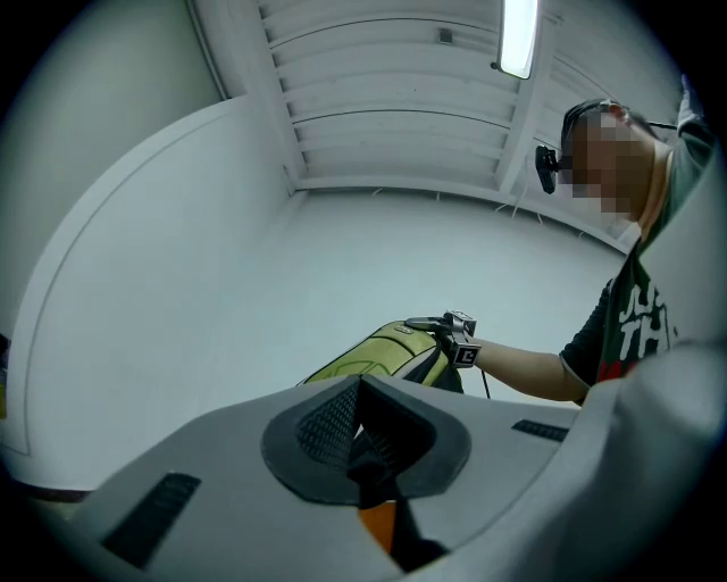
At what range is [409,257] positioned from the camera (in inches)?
42.54

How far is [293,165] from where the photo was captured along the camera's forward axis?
1288 millimetres

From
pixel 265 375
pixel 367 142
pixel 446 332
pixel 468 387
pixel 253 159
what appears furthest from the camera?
pixel 367 142

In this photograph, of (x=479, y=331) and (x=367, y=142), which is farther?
(x=367, y=142)

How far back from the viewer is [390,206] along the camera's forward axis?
52.58 inches

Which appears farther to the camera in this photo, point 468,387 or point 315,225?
point 315,225

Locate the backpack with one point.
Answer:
(385, 347)

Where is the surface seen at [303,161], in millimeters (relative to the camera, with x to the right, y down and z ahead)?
(-559, -1238, 1393)

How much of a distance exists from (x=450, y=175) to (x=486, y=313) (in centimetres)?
118.8

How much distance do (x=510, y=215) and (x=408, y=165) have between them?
1.042m

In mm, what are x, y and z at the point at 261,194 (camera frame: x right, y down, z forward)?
(-785, -746, 1141)

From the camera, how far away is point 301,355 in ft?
2.754

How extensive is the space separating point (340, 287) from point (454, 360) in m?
0.773

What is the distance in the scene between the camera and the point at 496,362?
0.336 metres

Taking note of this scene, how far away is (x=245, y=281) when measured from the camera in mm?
1084

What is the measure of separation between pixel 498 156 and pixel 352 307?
170.1 centimetres

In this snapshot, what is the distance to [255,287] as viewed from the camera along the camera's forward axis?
105.8 centimetres

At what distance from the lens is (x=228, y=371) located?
79.6 cm
